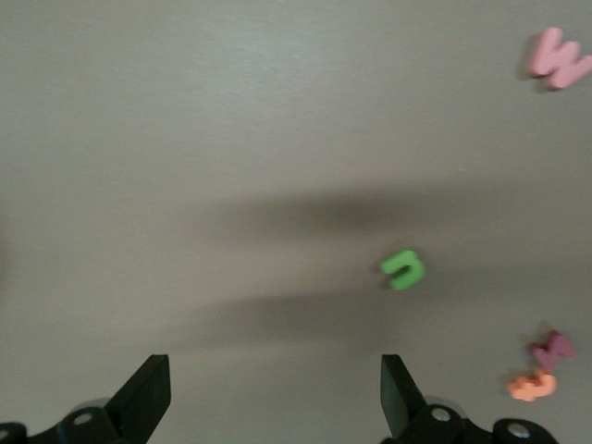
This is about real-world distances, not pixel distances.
Q1. The point at 475,69 and the point at 169,251: distance? Round it.
A1. 23 centimetres.

Q2. The point at 457,385 and the point at 415,245: distance? Round it.
A2. 12 centimetres.

Q3. The point at 194,157 and the point at 570,335: distance? Round it.
A3. 29 centimetres.

Q4. Which is the more faraway one, the point at 475,69 or the point at 570,335?
A4. The point at 570,335.

Q5. What depth does the camera see the point at 194,157 at? Round it.
A5. 23 centimetres.

Q6. What depth does the camera see the point at 465,209 at? Round it.
A6. 24 centimetres.

Q7. 40 centimetres: is the point at 457,385 farther than that from the camera? (yes/no)
A7. No.

Q8. Is the point at 415,245 less than 39 centimetres out from the lens? (yes/no)
A8. Yes.

